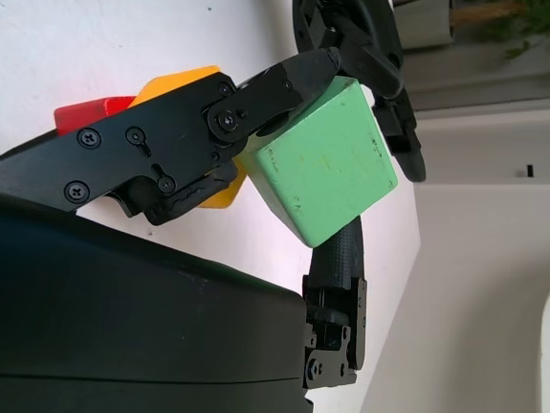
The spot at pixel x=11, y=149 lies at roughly 0.19 metres from the camera.
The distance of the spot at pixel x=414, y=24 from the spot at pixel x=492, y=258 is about 1.21 metres.
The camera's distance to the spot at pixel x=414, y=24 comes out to 1.77 metres.
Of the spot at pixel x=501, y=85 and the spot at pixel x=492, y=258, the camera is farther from the spot at pixel x=501, y=85.
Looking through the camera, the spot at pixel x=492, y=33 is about 1.71 metres away.
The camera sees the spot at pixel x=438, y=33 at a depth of 1.75 metres.
